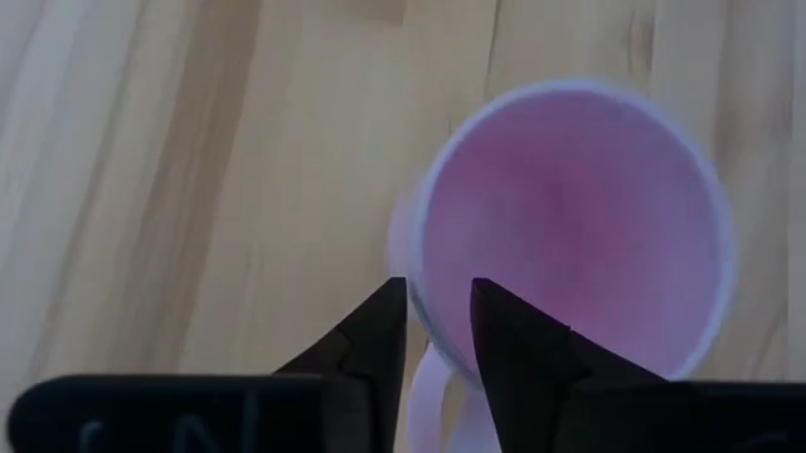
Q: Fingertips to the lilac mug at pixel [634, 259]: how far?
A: approx 6.7 cm
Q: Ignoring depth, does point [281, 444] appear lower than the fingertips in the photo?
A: Yes.
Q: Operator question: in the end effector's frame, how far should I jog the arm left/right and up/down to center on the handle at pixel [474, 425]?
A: The gripper should go 2.1 cm to the right and 9.1 cm down.
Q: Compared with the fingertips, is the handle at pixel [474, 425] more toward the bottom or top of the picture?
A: The handle at pixel [474, 425] is closer to the bottom edge than the fingertips.
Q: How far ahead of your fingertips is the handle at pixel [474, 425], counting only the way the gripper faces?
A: Estimated 4.7 cm.
